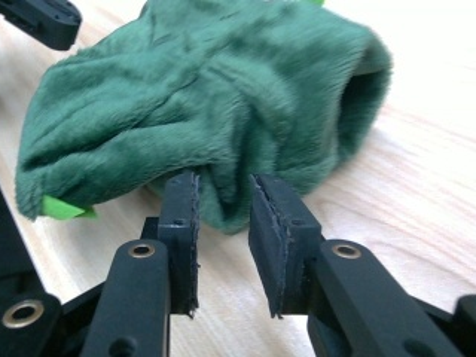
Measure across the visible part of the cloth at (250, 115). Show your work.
True size ~ 16.3 cm
Edge pixels: (32, 99), (369, 124)
Apparent size = sqrt((369 - 32)**2 + (124 - 99)**2) = 338 px
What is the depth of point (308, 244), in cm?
7.3
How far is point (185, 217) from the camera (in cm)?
7.6
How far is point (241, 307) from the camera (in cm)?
14.2
